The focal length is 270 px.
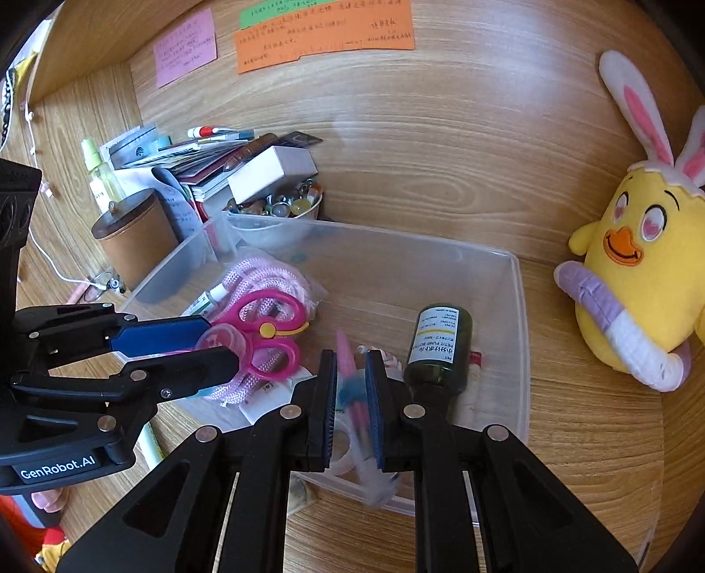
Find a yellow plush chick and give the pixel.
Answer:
[639,273]

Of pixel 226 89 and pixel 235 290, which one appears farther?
pixel 226 89

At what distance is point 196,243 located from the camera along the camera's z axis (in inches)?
8.35

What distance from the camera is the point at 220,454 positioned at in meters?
0.063

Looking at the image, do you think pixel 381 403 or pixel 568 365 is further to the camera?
pixel 568 365

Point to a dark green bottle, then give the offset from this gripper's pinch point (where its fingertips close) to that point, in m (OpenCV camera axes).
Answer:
[439,348], offset (0.052, -0.004, 0.022)

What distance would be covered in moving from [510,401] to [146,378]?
0.153 m

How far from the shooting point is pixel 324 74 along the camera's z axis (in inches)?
8.43

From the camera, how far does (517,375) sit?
0.341 ft

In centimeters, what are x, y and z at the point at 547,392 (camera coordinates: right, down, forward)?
(15.2, 7.6, 15.6)

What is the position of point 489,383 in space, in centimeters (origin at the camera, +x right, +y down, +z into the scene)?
(9.4, 6.0, 15.6)

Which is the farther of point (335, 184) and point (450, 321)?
point (335, 184)

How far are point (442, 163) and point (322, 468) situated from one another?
271mm

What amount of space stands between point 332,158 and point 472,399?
0.273 meters

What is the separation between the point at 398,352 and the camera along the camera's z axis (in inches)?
7.91

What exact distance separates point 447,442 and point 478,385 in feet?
0.375

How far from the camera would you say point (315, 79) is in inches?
8.67

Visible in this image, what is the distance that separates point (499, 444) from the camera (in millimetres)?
60

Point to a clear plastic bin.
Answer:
[522, 309]

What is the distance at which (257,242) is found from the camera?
0.817 feet
